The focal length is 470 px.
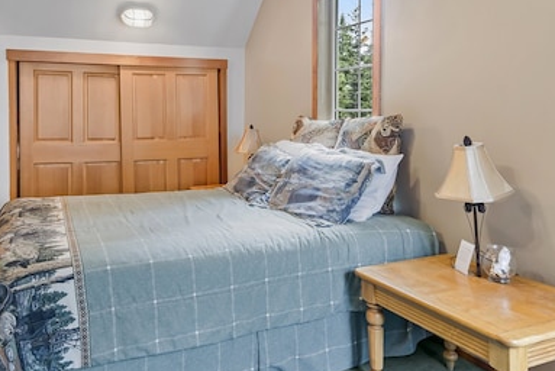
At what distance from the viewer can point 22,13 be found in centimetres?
350

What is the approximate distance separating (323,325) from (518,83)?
129cm

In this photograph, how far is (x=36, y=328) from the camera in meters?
1.48

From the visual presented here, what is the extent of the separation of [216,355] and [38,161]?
285cm

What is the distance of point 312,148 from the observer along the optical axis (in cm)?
272

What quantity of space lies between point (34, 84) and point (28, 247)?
2.62 metres

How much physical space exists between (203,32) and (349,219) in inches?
105

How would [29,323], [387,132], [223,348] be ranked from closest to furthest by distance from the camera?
[29,323] → [223,348] → [387,132]

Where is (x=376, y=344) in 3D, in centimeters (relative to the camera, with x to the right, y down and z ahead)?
(39, 65, 199)

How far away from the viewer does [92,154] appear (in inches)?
160

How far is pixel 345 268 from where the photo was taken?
2.08m

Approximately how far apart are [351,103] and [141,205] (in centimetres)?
154

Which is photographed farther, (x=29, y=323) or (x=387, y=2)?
(x=387, y=2)

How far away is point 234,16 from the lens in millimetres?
4122

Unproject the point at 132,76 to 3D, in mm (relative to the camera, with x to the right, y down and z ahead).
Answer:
(-1338, -1008, 4147)

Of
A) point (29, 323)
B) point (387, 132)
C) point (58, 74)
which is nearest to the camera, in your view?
point (29, 323)

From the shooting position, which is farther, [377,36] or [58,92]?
[58,92]

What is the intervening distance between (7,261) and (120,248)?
0.41 metres

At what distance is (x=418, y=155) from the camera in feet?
8.42

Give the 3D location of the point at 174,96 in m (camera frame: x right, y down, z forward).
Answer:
(-0.99, -0.85, 4.34)

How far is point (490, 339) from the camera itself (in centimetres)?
148

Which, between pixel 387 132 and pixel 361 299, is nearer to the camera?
pixel 361 299

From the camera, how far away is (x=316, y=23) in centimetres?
331
